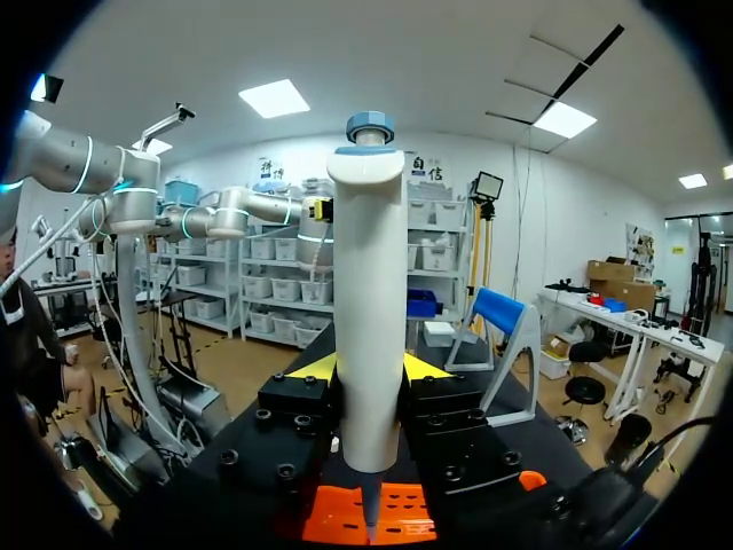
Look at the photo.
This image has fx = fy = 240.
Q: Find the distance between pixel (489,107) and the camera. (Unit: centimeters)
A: 182.5 centimeters
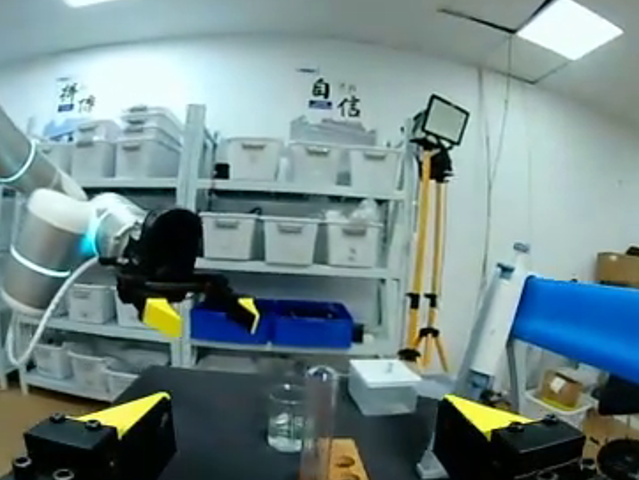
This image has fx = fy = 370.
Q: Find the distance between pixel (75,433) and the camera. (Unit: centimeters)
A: 5.9 centimeters
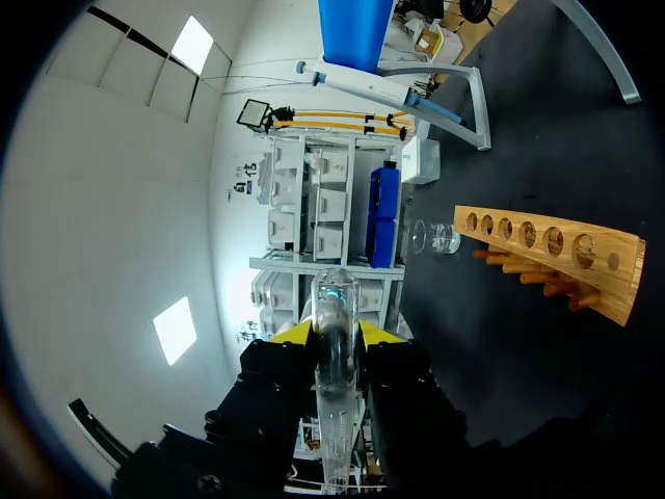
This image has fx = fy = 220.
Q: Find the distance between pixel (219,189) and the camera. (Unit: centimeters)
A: 233.6 centimeters
